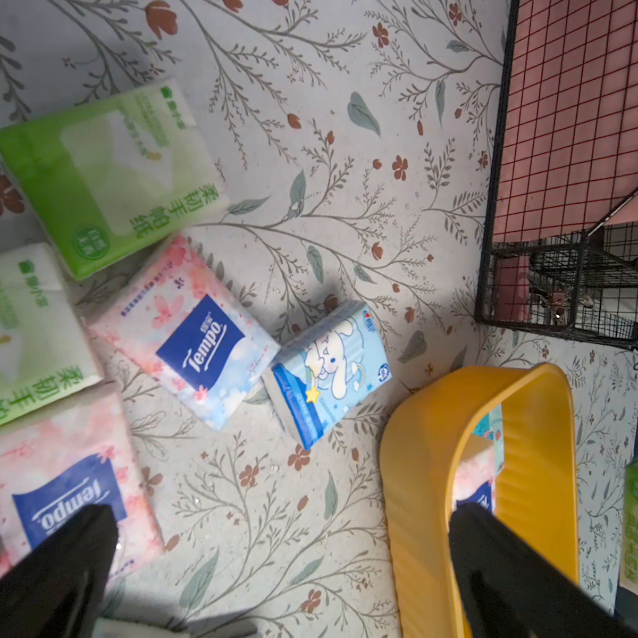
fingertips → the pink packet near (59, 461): 0.089 m
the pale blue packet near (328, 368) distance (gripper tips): 0.110 m
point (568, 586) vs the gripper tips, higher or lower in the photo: lower
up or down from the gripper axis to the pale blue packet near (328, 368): down
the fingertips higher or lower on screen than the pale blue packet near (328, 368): lower
